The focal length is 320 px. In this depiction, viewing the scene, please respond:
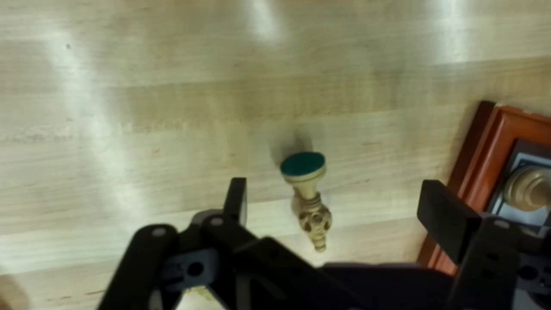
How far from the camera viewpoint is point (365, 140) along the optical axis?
8.12 inches

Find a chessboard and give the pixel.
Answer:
[490,159]

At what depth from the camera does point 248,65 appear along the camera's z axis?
183 mm

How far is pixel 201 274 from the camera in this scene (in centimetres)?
11.4

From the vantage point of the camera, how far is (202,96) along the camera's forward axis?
18.3cm

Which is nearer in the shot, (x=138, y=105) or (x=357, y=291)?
(x=357, y=291)

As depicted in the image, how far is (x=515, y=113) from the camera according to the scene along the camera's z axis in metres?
0.202

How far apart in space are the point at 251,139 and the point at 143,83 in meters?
0.069

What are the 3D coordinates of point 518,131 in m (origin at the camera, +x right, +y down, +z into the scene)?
(0.156, -0.015, 0.203)

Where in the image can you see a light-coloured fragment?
[200,293]

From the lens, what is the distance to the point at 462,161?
216 millimetres

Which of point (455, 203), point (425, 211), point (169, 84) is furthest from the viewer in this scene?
point (169, 84)

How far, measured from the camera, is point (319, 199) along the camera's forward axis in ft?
0.635

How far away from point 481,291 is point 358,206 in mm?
144

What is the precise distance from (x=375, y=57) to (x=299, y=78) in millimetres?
49

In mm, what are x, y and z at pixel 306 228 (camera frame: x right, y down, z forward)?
(19, 46, 197)

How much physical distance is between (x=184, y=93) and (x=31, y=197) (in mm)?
108

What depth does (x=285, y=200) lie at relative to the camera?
0.208 m

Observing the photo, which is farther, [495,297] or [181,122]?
[181,122]
